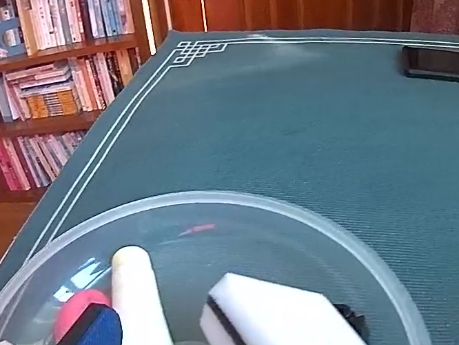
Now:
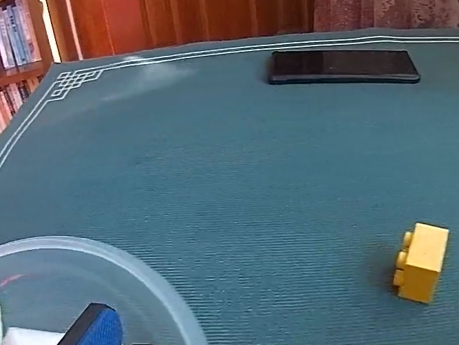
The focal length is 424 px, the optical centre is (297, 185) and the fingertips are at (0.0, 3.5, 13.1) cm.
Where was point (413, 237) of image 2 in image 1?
out of view
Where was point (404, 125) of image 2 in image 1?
out of view
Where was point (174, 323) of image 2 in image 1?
[376, 282]
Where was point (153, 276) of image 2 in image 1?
[346, 235]
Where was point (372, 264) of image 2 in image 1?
out of view
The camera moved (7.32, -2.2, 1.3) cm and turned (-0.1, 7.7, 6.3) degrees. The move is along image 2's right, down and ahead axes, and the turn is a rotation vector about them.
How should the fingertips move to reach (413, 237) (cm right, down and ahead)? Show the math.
In image 1: out of view, so can't triangulate
Depth ≈ 22.6 cm
Right of the camera ≈ 6.4 cm
Down from the camera ≈ 2.9 cm
Offset = (right, down, depth) - fingertips = (6.4, 2.9, 22.6) - (0.0, 3.5, 13.1) = (6.4, -0.6, 9.5) cm
Between the fingers? no
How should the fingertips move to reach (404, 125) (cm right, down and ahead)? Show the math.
In image 1: out of view, so can't triangulate
Depth ≈ 36.7 cm
Right of the camera ≈ 9.6 cm
Down from the camera ≈ -5.3 cm
Offset = (right, down, depth) - fingertips = (9.6, -5.3, 36.7) - (0.0, 3.5, 13.1) = (9.6, -8.8, 23.6) cm
Between the fingers? no
